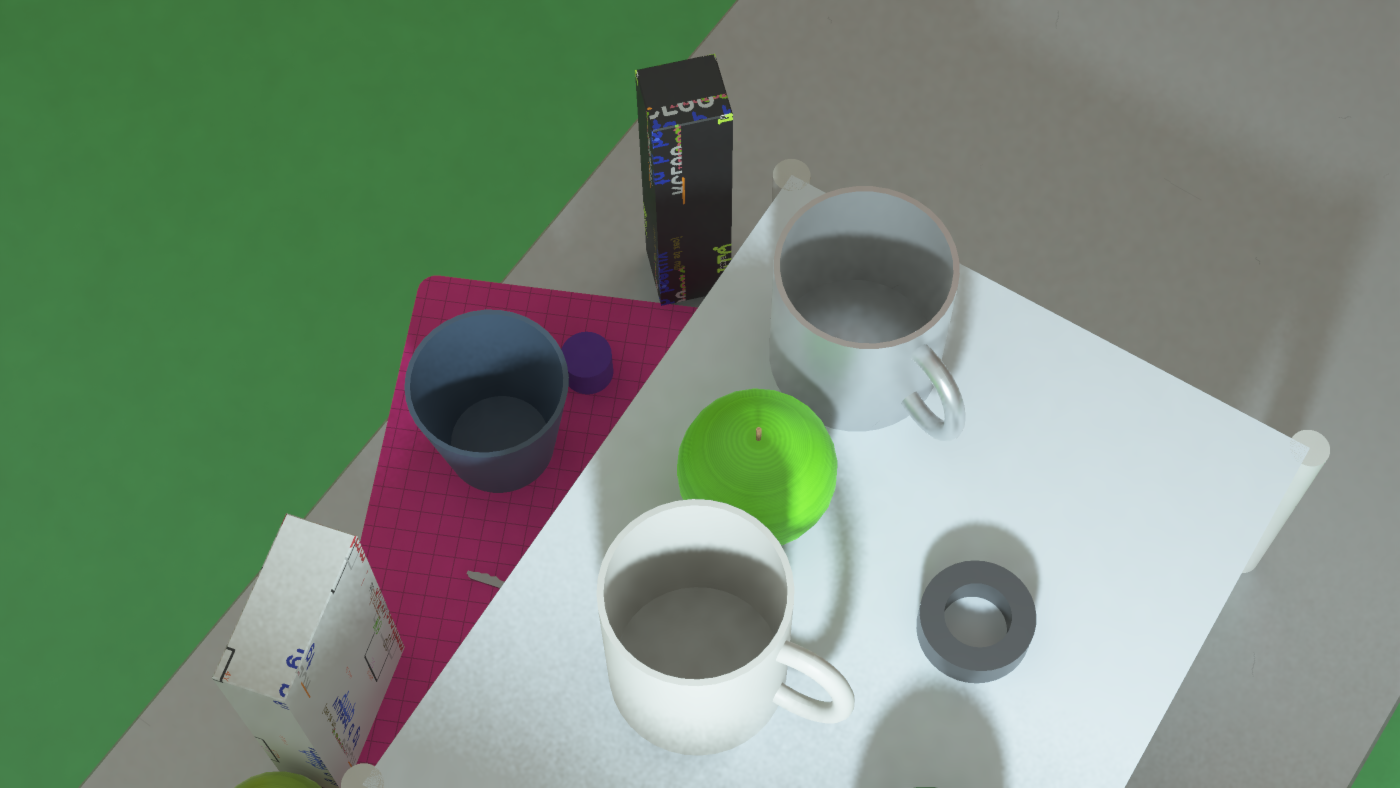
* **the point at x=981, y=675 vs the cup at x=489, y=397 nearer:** the point at x=981, y=675
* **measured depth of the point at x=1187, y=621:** 1.00m
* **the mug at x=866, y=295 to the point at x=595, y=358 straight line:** 0.20m
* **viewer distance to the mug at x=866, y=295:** 1.07m
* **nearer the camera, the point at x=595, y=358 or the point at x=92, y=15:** the point at x=595, y=358
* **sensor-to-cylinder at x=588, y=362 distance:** 1.21m
